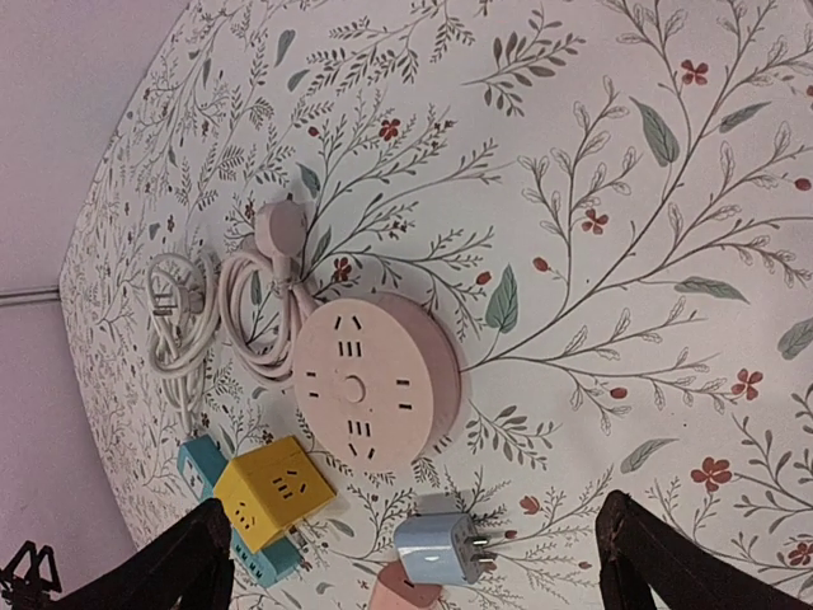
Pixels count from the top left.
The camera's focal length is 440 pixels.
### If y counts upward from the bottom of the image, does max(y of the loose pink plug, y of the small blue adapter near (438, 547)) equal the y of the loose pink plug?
yes

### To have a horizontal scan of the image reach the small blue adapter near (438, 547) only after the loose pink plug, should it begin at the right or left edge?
left

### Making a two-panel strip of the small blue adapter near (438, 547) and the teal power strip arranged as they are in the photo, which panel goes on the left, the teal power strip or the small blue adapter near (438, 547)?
the teal power strip

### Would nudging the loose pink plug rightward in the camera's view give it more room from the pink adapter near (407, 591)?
no

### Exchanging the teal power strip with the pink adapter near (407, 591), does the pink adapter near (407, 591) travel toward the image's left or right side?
left

